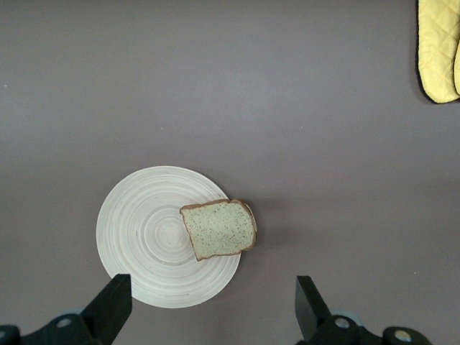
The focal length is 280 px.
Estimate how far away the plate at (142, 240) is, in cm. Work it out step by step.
True span ~ 30.5 cm
Edge pixels: (150, 167), (180, 307)
Span in the image = sqrt((180 - 150)**2 + (307 - 167)**2) = 143 px
Depth = focal length * true span / span in the image = 280 * 30.5 / 143 = 59.7 cm
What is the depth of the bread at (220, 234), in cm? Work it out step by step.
True span ~ 10.8 cm
Edge pixels: (214, 201), (224, 254)
Span in the image = sqrt((224 - 214)**2 + (254 - 201)**2) = 54 px
Depth = focal length * true span / span in the image = 280 * 10.8 / 54 = 56.0 cm
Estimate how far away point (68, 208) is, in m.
0.605
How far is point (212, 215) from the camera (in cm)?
53.9
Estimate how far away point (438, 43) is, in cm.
50.2
